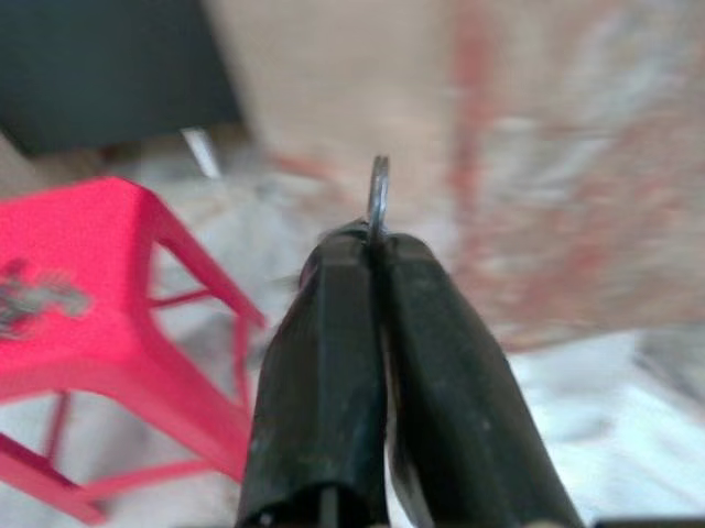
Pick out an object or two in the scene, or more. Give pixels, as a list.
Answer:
- small metal ring (379, 193)

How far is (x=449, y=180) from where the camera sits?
1.110 feet

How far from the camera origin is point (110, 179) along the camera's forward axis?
1.930ft

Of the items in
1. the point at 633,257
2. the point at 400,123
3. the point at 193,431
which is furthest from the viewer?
the point at 193,431

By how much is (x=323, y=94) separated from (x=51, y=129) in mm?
976

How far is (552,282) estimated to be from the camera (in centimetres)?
45.2

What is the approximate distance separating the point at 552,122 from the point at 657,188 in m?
0.14

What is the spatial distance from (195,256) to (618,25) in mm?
585

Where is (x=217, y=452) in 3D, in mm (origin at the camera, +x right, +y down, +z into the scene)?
(-177, 257, 588)

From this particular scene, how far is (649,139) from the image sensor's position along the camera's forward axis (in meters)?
0.34

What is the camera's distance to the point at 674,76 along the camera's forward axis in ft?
0.99

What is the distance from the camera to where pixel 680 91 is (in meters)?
0.31

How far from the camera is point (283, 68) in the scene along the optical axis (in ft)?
0.86

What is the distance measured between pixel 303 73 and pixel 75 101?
2.942 ft

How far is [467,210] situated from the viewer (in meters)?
0.36

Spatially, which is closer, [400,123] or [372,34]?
[372,34]

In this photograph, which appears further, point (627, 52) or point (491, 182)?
point (491, 182)

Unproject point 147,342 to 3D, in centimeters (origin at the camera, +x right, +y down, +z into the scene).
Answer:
(-20.6, 8.4, 44.9)
